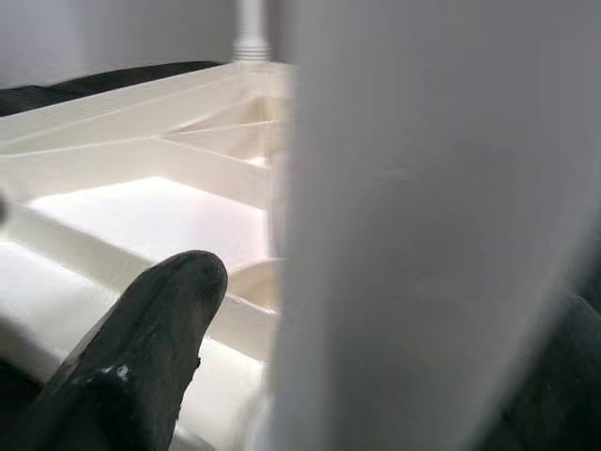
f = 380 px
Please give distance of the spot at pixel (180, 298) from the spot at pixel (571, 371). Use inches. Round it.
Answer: 3 inches
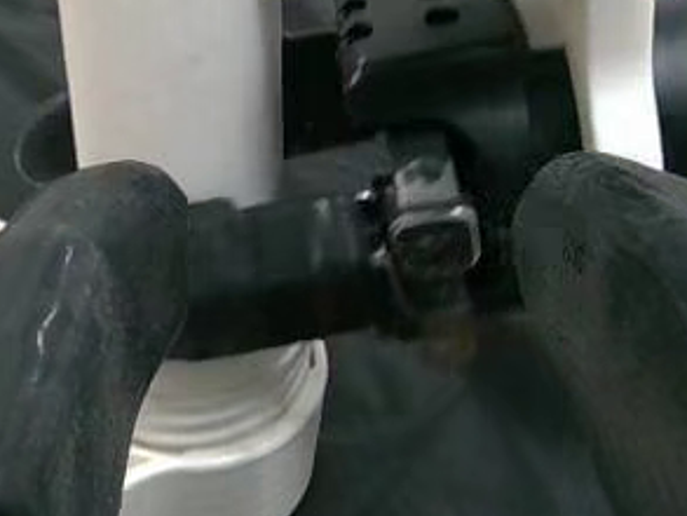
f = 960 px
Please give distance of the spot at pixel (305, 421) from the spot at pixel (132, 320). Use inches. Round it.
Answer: 4 inches
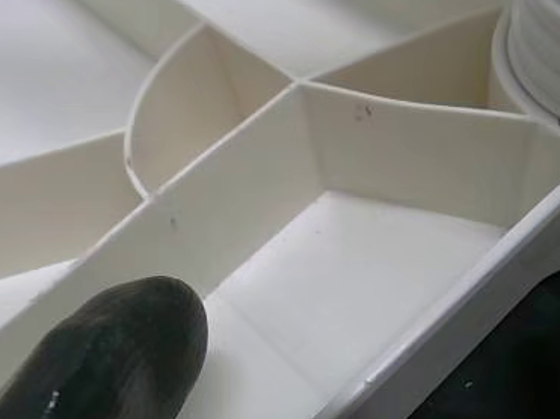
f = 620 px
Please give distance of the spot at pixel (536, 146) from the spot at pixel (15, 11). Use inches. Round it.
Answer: 7 inches
